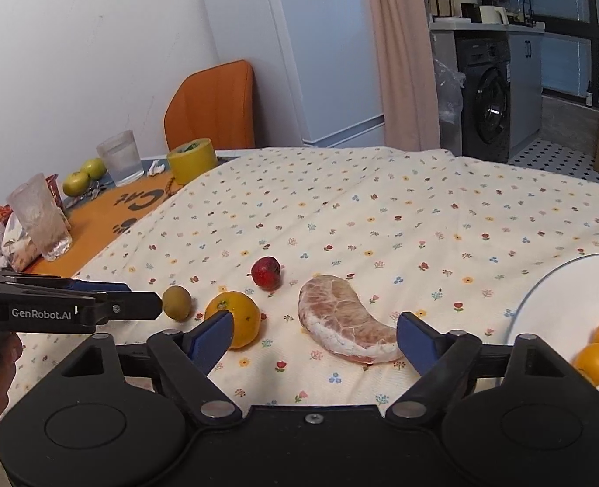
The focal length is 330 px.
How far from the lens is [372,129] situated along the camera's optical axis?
106.5 cm

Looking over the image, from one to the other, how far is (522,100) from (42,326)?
92.56 inches

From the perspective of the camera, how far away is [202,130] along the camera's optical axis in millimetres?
1126

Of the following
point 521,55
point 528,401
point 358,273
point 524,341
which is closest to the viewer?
point 528,401

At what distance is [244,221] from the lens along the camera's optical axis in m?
0.350

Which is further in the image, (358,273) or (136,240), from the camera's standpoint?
(136,240)

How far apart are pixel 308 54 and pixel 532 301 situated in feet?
2.963

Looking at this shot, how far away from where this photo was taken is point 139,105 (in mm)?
1086

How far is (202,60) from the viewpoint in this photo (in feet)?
3.744

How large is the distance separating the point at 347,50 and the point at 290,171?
2.291 ft

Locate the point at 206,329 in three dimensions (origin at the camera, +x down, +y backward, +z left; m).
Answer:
(0.030, -0.110, 0.033)

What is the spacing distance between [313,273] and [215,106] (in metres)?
0.998

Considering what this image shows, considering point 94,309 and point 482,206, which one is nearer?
point 94,309

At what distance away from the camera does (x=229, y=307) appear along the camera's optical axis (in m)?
0.204

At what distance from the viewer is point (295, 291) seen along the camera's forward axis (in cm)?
24.7

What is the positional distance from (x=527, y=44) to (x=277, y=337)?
2.358 metres

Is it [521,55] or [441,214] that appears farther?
[521,55]

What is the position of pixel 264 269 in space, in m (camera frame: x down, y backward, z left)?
(0.019, -0.247, 0.027)

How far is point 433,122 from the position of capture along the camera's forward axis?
1.098m

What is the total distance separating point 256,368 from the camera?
0.197 meters

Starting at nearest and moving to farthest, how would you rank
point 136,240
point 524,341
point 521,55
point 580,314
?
point 524,341 < point 580,314 < point 136,240 < point 521,55

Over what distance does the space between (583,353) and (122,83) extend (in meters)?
1.394

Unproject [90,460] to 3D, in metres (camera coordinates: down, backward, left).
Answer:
(0.036, -0.037, 0.035)
